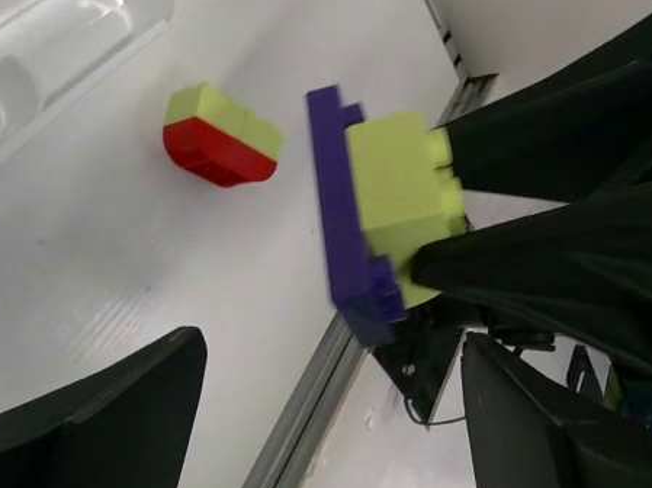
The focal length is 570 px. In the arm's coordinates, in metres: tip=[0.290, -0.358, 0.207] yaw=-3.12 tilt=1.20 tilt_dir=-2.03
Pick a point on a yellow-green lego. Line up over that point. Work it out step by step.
Yellow-green lego: at (408, 190)
Going straight down, the gripper lands at: (28, 334)
Gap right in the image ≈ -0.003 m
Gap up in the image ≈ 0.035 m
Image right, in the arm's axes = (cos(yaw), sin(yaw)) = (cos(-3.12), sin(-3.12)) = (-1.000, -0.022)
Image up, in the arm's axes = (-sin(yaw), cos(yaw)) = (0.022, -1.000)
Move = gap right * image right + gap up * image up = -0.003 * (-1.000, -0.022) + 0.035 * (0.022, -1.000) = (0.004, -0.035) m
New position = tip + move = (0.290, -0.358) + (0.004, -0.035) = (0.294, -0.393) m
Distance to move = sqrt(0.004^2 + (-0.035)^2) = 0.035 m
Lined up to begin with (within 0.02 m)? 0.035 >= 0.02, so no
